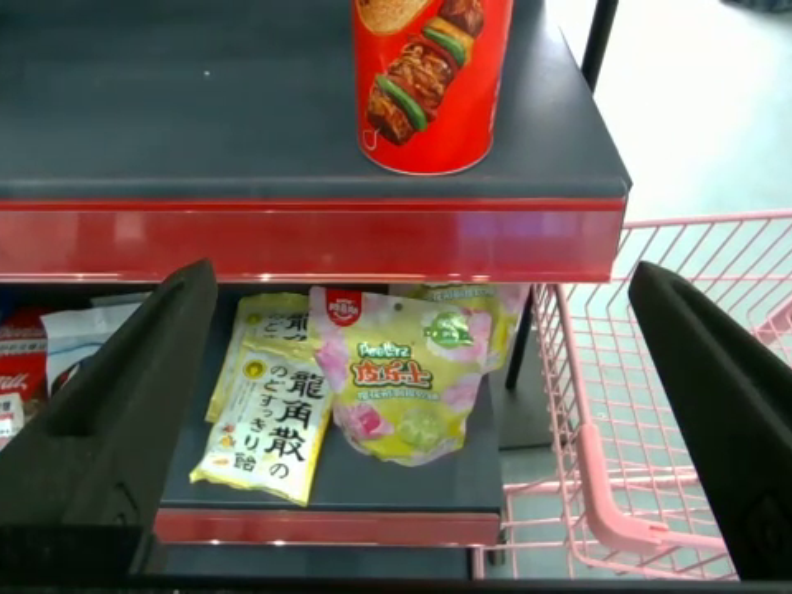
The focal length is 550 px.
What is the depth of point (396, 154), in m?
0.241
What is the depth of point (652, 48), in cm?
236.0
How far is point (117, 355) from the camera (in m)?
0.091
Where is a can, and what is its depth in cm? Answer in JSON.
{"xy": [431, 42], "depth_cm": 20.1}
